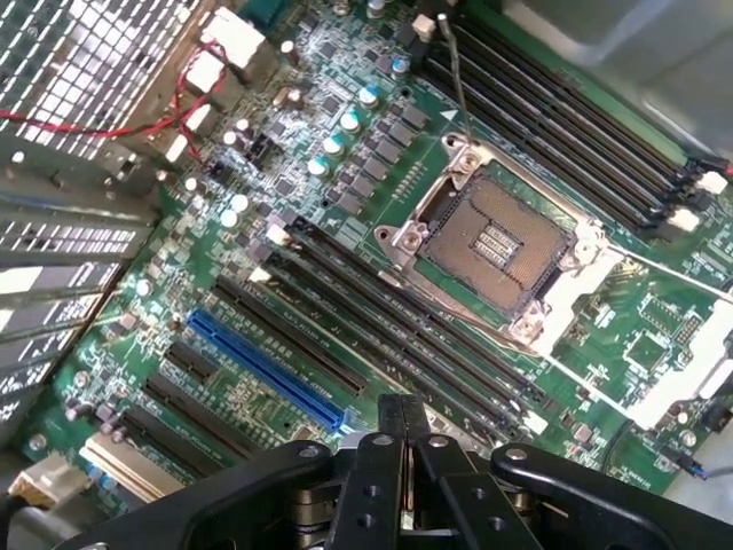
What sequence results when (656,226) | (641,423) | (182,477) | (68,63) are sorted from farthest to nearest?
(182,477), (656,226), (641,423), (68,63)

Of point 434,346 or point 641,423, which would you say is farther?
point 434,346

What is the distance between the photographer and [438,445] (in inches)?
4.33

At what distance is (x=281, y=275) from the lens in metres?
0.222

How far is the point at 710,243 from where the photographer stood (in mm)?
217

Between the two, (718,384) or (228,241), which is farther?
(228,241)

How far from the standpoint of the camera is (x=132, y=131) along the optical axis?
7.28 inches

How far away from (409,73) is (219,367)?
173 mm

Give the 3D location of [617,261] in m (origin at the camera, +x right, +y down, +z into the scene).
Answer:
(0.115, -0.008, 0.204)

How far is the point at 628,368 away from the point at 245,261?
7.75 inches

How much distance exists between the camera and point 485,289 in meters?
0.219

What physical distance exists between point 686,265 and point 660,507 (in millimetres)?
178

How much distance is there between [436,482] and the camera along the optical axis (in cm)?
9.1

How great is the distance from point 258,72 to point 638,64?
0.170 metres

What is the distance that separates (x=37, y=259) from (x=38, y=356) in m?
0.075

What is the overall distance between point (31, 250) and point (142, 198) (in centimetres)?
7.6

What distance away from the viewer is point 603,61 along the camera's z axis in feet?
0.677

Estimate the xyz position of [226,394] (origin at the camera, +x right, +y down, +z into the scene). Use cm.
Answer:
(-7.1, 5.8, 22.9)

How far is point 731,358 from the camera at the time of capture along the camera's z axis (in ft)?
0.537

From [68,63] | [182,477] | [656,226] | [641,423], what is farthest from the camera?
[182,477]

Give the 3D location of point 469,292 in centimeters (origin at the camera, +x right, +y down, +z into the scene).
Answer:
(5.1, 0.6, 22.1)

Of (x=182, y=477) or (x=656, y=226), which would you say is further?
(x=182, y=477)

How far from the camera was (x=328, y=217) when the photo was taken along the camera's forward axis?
0.223 meters
